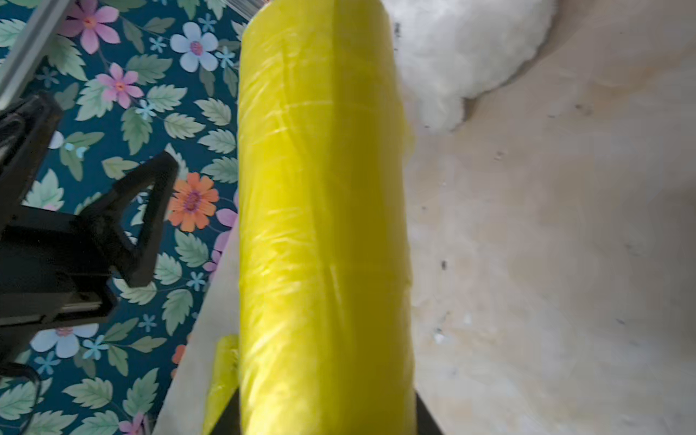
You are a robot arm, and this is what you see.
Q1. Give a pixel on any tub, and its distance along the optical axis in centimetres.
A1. I can't tell, because I don't see any tub.

Q2. At which pixel can you see a yellow roll, and how far away, in centimetres?
A2. 323,213, 7.3 cm

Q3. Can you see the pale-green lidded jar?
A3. no

Q4. how far the spot at 598,142 from the spot at 180,209
Tell me briefly.
A4. approx 61.6 cm

Q5. Depth of the spot at 560,13 from the viewer? Tell me briefly.
A5. Approximately 26.4 cm.

